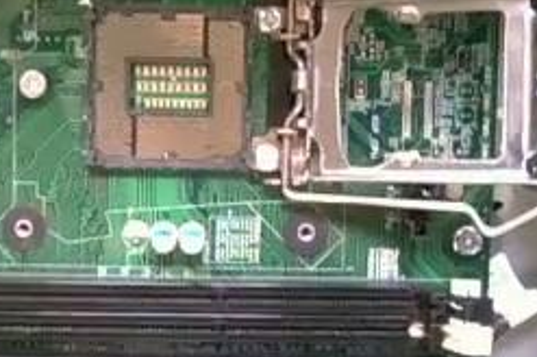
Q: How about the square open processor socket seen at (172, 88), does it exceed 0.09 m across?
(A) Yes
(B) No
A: (B)
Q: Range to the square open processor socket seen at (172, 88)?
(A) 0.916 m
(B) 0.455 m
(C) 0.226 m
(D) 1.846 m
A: (C)
